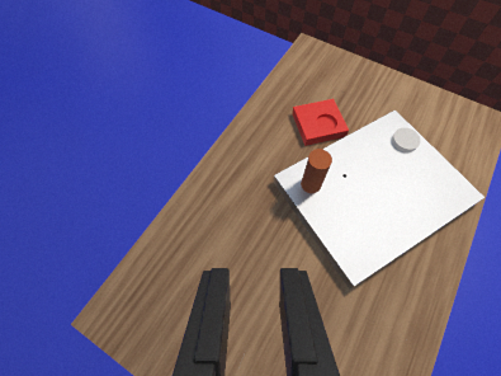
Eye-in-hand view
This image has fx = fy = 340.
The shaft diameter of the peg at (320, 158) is 1 in.
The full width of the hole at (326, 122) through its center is 1 in.
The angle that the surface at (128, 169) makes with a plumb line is 90 degrees.
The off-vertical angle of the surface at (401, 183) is 90 degrees.
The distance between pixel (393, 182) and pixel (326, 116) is 5 in.
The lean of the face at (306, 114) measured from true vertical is 89 degrees.
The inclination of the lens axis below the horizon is 64 degrees.
